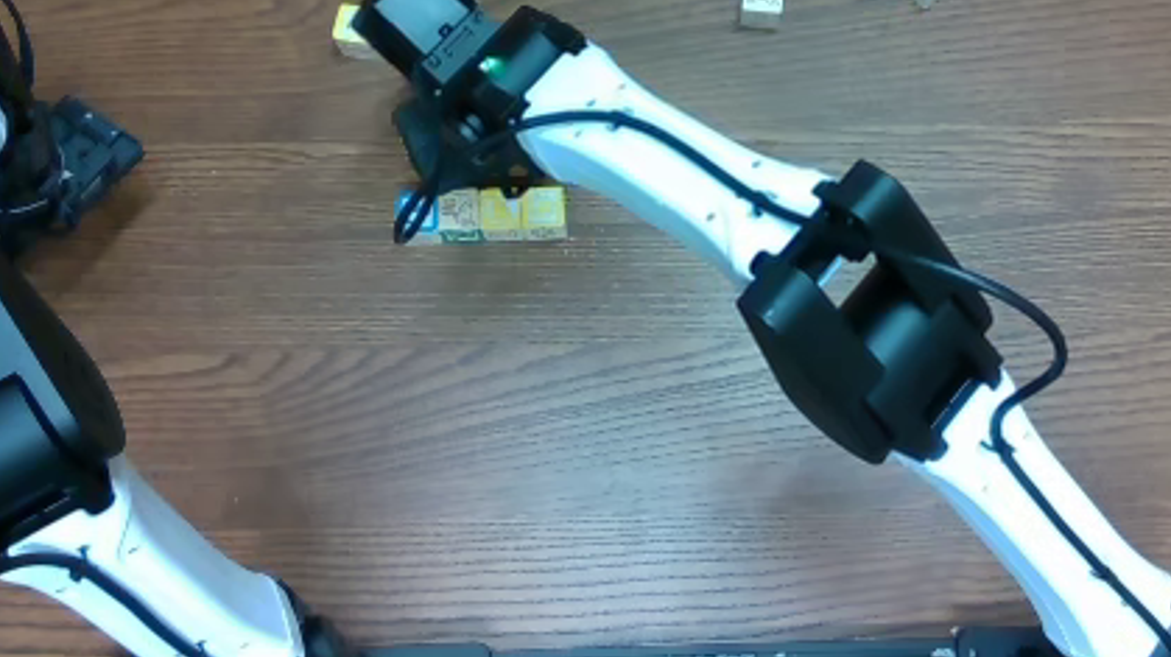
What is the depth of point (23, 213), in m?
0.793
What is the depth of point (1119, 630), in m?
0.658
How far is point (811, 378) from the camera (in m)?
0.564
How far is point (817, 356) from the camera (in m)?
0.555
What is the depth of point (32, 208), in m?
0.790
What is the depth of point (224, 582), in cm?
64.2
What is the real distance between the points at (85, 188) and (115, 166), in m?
0.025
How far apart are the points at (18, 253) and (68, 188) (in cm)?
5.0
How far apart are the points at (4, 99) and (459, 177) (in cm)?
28.1
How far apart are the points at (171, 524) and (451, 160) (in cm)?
31.1
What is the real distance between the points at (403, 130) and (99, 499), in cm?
36.8
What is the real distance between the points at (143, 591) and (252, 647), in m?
0.088
